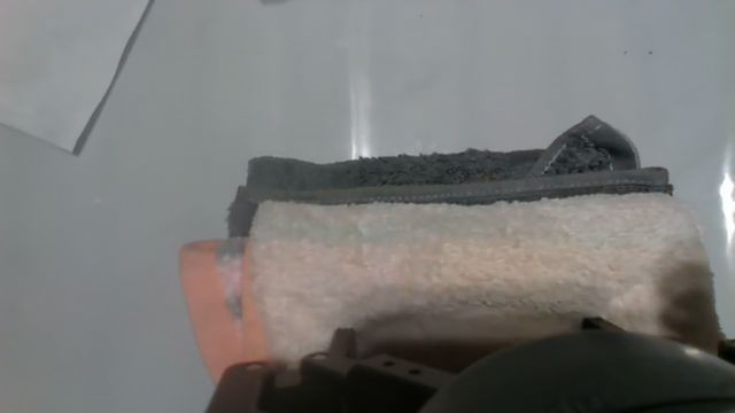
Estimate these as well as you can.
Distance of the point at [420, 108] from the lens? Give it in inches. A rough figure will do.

10 in.

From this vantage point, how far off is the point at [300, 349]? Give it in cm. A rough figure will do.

16 cm.

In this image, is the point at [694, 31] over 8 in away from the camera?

Yep.

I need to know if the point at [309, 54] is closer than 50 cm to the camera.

Yep.

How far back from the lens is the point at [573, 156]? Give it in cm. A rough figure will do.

22 cm.

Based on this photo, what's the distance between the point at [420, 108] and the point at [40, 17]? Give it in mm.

202 mm.

